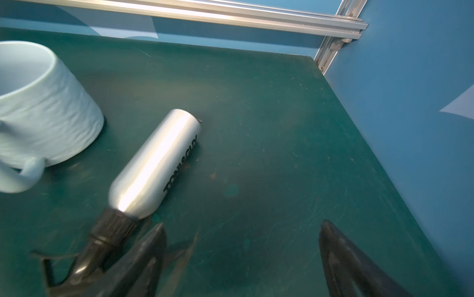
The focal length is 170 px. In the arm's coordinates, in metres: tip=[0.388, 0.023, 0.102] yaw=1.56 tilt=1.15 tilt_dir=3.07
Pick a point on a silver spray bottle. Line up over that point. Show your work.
Silver spray bottle: at (156, 159)
Spot straight below the gripper: (223, 252)
Gap right in the picture ≈ -0.074 m
Gap up in the picture ≈ 0.067 m
Picture right, in the arm's axes = (cos(yaw), sin(yaw)) = (cos(1.56), sin(1.56)) = (0.011, 1.000)
Picture up, in the arm's axes = (-sin(yaw), cos(yaw)) = (-1.000, 0.011)
Move = gap right · picture right + gap up · picture up = -0.074 · (0.011, 1.000) + 0.067 · (-1.000, 0.011) = (-0.068, -0.073) m
Goal = tip + move = (0.388, 0.023) + (-0.068, -0.073) = (0.320, -0.050) m
Distance to move = √((-0.068)² + (-0.073)²) = 0.100 m
Lined up before the move (within 0.02 m)? 0.100 ≥ 0.02, so no
